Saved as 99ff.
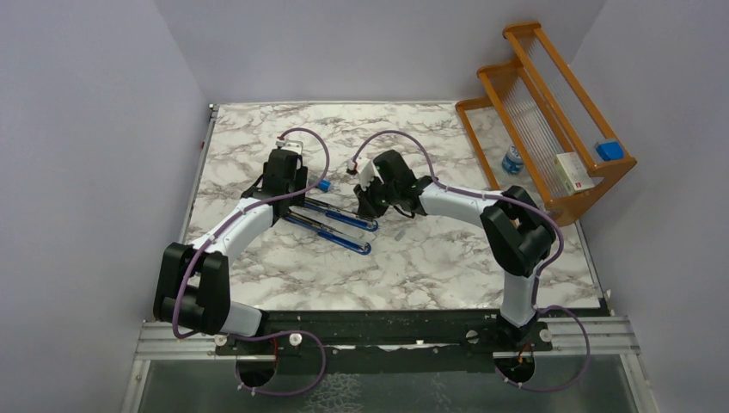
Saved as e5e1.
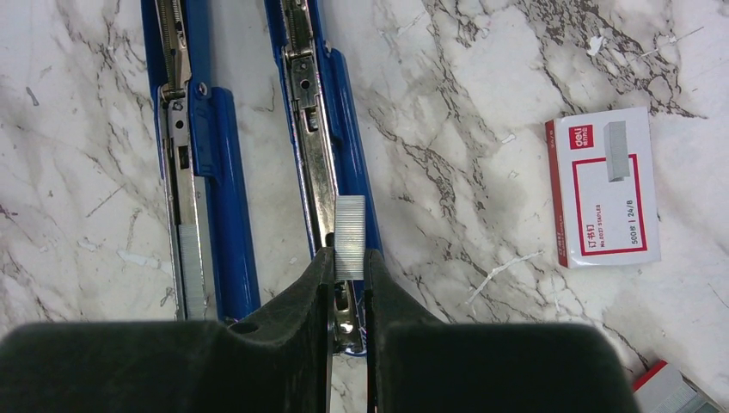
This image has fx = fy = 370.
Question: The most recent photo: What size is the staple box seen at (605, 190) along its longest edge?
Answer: 6.7 centimeters

